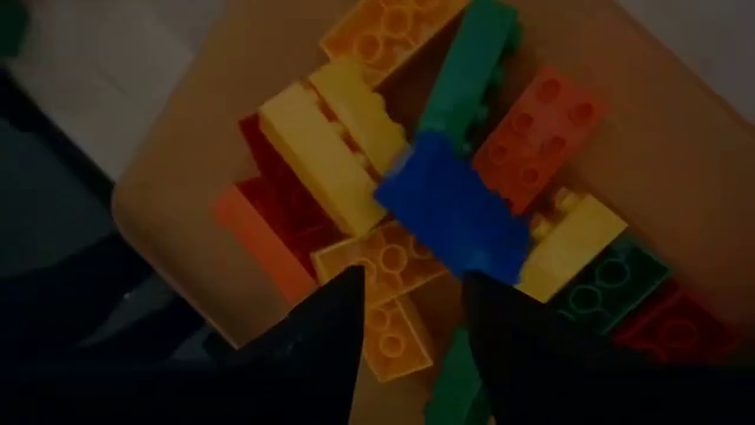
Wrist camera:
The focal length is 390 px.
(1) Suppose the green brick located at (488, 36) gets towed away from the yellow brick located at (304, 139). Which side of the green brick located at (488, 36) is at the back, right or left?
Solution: Left
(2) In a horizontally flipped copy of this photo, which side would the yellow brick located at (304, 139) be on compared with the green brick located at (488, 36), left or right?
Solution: Right
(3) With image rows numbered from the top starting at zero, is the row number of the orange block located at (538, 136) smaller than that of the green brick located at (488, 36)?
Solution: No
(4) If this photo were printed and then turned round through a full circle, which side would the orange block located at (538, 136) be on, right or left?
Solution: Right
